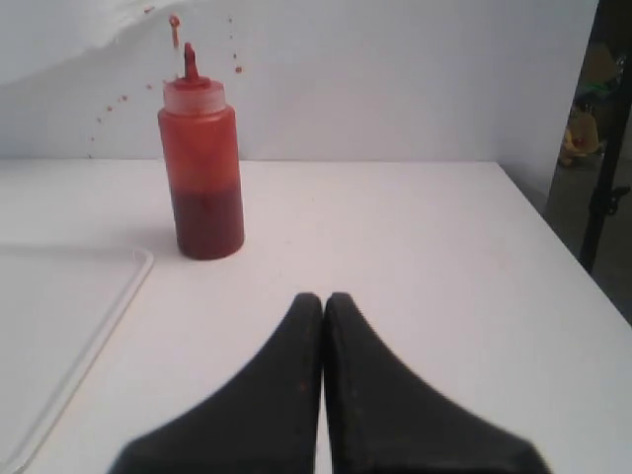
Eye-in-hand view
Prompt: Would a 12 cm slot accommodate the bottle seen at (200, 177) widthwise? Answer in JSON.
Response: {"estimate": true}

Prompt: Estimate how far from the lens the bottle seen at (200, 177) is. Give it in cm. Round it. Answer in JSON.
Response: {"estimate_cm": 46}

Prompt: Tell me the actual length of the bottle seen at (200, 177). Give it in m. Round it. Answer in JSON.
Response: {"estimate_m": 0.21}

